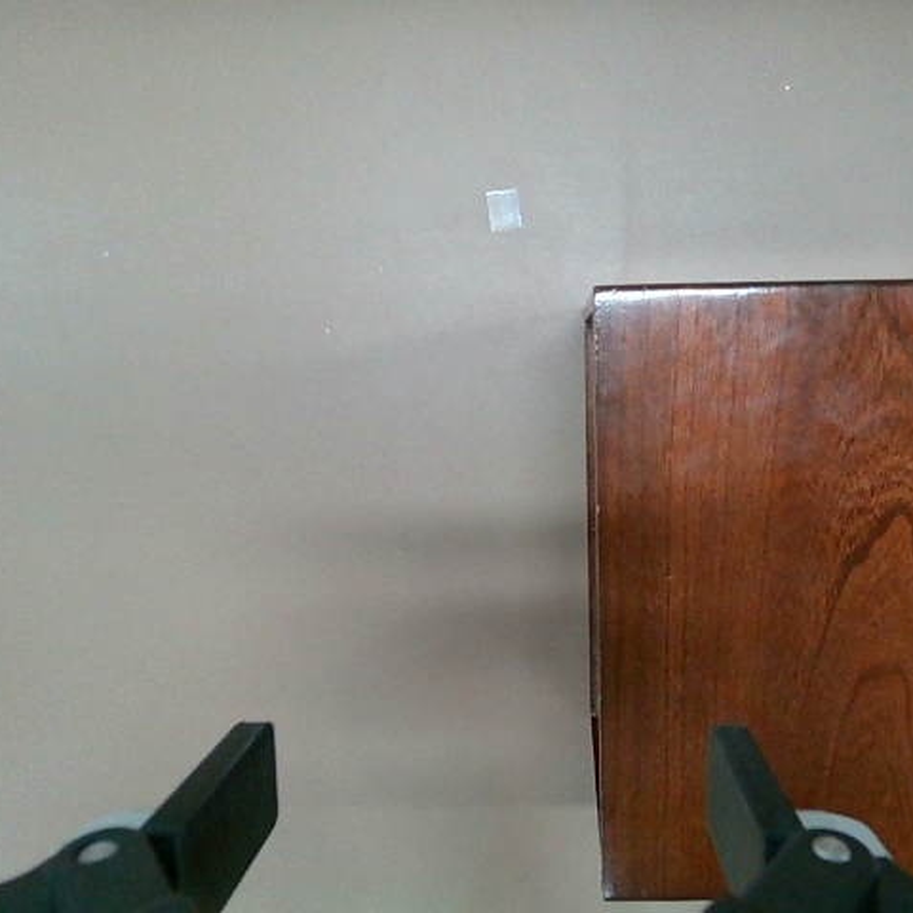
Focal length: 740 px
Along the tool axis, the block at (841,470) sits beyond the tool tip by 217mm.
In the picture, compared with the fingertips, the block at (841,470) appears higher.
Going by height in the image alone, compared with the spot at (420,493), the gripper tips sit lower.
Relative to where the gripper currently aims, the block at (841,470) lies 164mm to the right and 40mm up.
